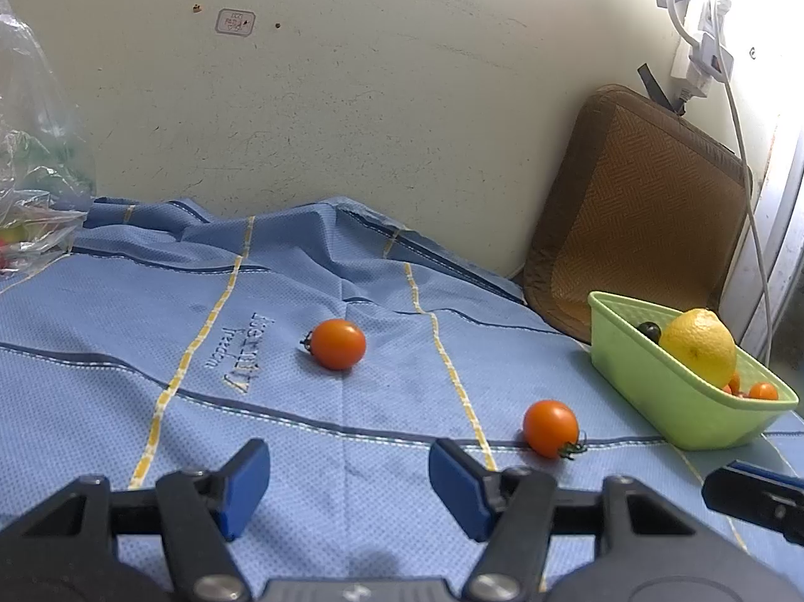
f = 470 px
To place the orange cherry tomato seen at (336, 343) at the blue cloth seen at (43, 389), the robot would have to move it horizontally to the left in the image.
Vertical direction of the orange cherry tomato seen at (336, 343) from the brown cushion seen at (643, 213) in the frame: down
Carrying the blue cloth seen at (43, 389) to the brown cushion seen at (643, 213) means a horizontal move to the right in the frame.
In image terms, the vertical direction the light green basket seen at (695, 414) must move to reach the brown cushion seen at (643, 213) is up.
The side of the image the light green basket seen at (695, 414) must move toward to reach the blue cloth seen at (43, 389) is the left.
